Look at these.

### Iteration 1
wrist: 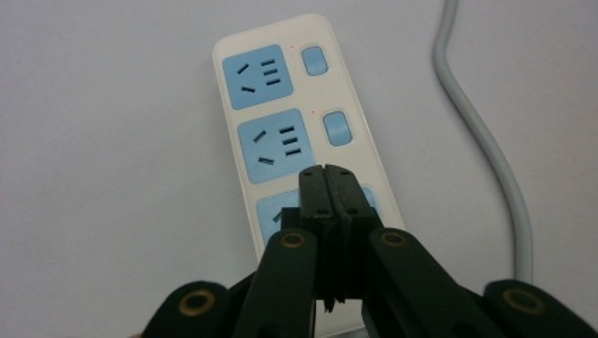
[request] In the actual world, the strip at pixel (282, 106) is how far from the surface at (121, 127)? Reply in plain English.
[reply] About 11.4 centimetres.
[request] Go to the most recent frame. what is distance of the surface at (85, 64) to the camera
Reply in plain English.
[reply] Roughly 21.6 centimetres.

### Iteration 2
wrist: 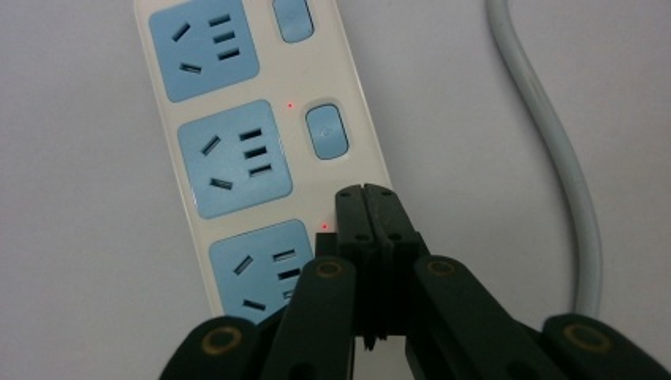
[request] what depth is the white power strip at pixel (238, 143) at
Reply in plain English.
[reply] I'd estimate 11.8 centimetres.
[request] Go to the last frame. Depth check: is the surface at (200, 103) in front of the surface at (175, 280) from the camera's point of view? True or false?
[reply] True
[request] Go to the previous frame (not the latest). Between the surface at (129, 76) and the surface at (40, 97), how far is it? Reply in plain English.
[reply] Best guess: 6.4 centimetres.
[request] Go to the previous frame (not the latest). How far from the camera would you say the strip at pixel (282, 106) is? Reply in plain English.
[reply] About 16.4 centimetres.
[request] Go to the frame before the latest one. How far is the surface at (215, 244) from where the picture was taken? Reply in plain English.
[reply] About 17.6 centimetres.
